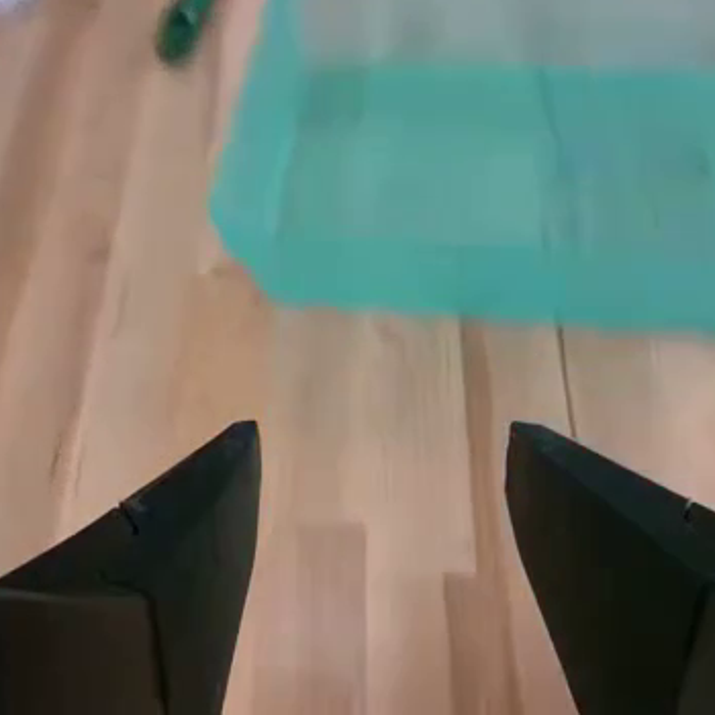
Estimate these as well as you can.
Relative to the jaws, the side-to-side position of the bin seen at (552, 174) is 102 mm to the right.
